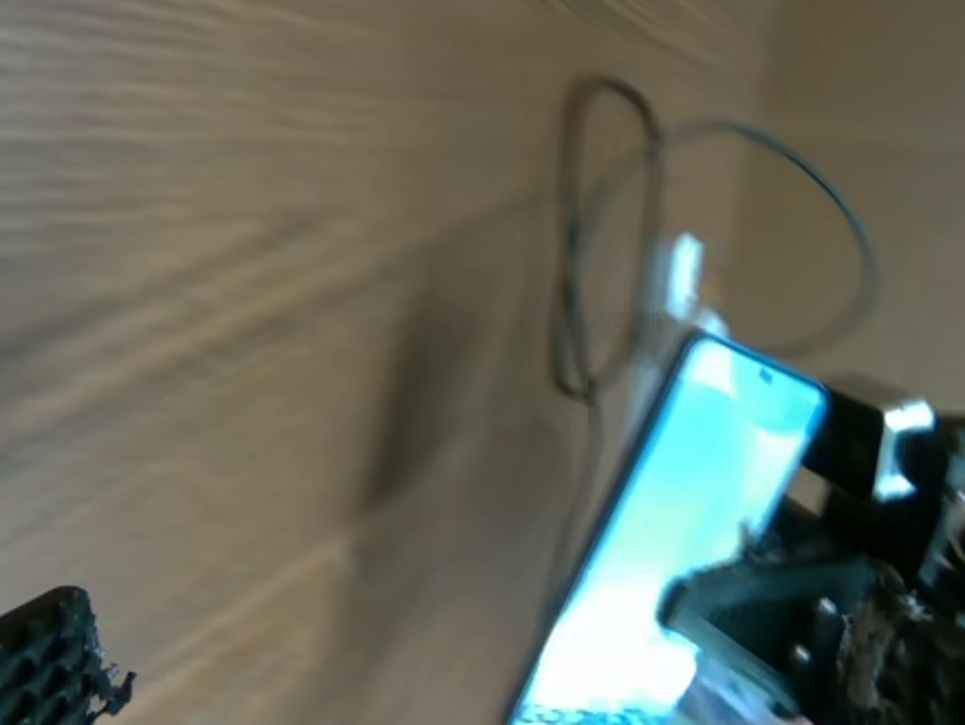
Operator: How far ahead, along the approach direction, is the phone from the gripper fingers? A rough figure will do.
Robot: about 15 centimetres
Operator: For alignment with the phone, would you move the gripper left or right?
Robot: right
